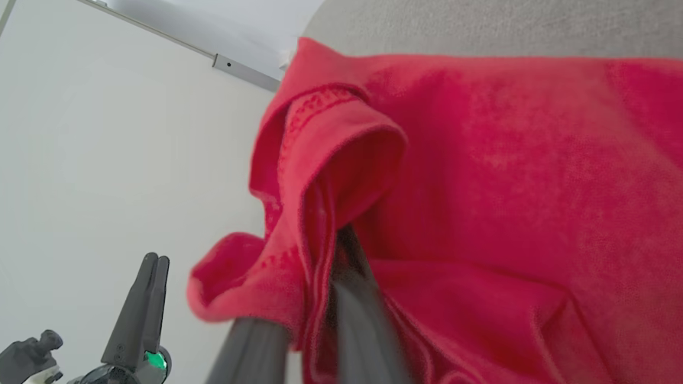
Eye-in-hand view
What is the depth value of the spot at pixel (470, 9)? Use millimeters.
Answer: About 240 mm
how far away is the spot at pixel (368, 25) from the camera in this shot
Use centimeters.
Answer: About 37.3 cm
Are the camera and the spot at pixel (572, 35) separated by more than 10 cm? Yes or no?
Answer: Yes
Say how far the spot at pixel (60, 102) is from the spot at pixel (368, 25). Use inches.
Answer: About 28.7 in
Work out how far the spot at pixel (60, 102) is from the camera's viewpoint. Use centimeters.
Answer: About 75.0 cm
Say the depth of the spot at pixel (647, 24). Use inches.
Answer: About 5.9 in
